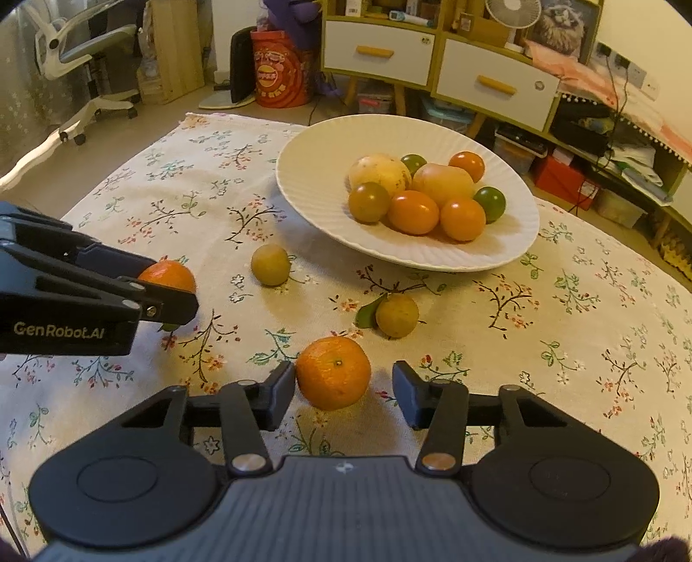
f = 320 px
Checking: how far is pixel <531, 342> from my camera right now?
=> Roughly 189 millimetres
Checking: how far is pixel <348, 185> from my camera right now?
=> Roughly 257 millimetres
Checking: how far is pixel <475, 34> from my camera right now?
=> Roughly 647 millimetres
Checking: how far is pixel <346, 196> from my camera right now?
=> Roughly 248 millimetres
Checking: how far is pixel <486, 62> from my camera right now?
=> Roughly 695 millimetres
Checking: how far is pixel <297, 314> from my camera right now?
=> Roughly 201 millimetres
